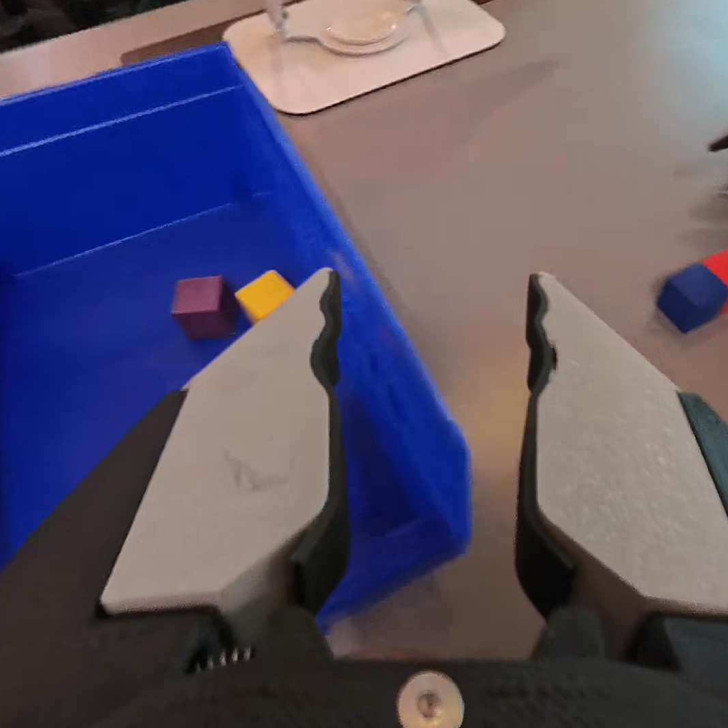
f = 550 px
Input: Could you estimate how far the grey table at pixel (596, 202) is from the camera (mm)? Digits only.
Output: 353
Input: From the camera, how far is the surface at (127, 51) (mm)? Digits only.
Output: 518
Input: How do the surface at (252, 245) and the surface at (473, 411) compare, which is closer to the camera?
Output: surface at (473, 411)
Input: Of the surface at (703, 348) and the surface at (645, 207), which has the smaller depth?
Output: surface at (703, 348)
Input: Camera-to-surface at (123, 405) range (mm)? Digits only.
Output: 320
